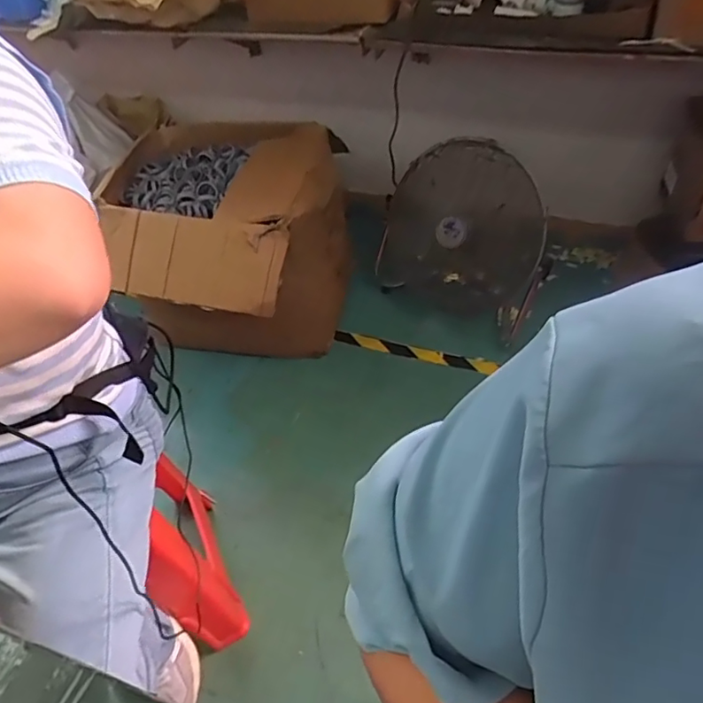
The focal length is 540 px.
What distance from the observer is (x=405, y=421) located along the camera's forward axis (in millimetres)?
1366

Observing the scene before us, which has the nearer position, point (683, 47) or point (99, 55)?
point (683, 47)

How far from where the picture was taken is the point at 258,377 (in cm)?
145.4

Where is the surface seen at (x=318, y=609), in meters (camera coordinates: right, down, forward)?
(-0.065, 0.506, 1.064)

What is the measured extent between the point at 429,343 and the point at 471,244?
296 millimetres

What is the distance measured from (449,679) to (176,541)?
0.701 m

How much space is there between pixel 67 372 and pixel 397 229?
105.5cm

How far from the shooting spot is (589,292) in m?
1.660

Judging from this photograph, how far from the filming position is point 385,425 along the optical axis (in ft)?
4.500

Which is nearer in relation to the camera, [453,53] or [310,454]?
[453,53]

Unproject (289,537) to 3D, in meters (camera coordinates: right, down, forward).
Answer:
(-0.134, 0.402, 1.169)

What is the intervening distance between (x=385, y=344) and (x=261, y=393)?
36.5cm

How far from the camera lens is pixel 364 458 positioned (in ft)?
4.327

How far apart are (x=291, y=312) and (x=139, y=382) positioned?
28.65 inches

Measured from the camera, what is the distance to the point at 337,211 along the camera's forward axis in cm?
139.1

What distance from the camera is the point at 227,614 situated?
100.8 cm

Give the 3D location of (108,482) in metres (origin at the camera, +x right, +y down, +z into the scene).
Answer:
(-0.292, 0.157, 0.652)

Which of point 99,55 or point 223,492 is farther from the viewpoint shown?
point 99,55

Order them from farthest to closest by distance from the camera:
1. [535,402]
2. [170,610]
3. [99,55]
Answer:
[99,55], [170,610], [535,402]

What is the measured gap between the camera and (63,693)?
14.05 inches

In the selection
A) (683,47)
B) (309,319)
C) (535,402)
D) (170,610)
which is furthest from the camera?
(309,319)

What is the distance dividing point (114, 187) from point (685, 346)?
4.636 feet

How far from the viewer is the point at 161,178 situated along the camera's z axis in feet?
4.608
